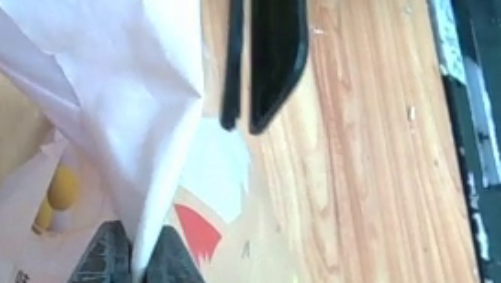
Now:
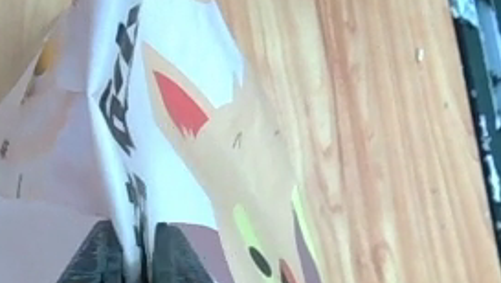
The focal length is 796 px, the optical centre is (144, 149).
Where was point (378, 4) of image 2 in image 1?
[372, 62]
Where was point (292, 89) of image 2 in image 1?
[290, 148]
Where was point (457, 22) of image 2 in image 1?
[446, 80]
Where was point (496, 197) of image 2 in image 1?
[484, 255]
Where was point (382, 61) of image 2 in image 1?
[376, 119]
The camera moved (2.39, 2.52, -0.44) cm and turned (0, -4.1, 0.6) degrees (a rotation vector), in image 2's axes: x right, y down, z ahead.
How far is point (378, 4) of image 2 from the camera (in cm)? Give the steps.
Same point in image 1: (372, 62)
Lens distortion: small
Without the rotation = (372, 62) rotated by (0, 4.1, -0.6) degrees = (434, 57)
Disparity in x = 434 − 378 = 56 px
Pixels from centre = 434 − 144 = 290 px
Depth = (focal length × move right − pixels from centre × move ahead) / disparity = (796 × 2.39 − 290 × (-0.44)) / 56 = (1902.44 − (-127.6)) / 56 = 2030.04 / 56 = 36.3 cm
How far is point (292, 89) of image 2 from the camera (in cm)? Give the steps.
Same point in image 1: (290, 148)
Lens distortion: small
Without the rotation = (290, 148) rotated by (0, 4.1, -0.6) degrees = (350, 146)
Disparity in x = 350 − 292 = 58 px
Pixels from centre = 350 − 144 = 206 px
Depth = (focal length × move right − pixels from centre × move ahead) / disparity = (796 × 2.39 − 206 × (-0.44)) / 58 = (1902.44 − (-90.64)) / 58 = 1993.08 / 58 = 34.4 cm
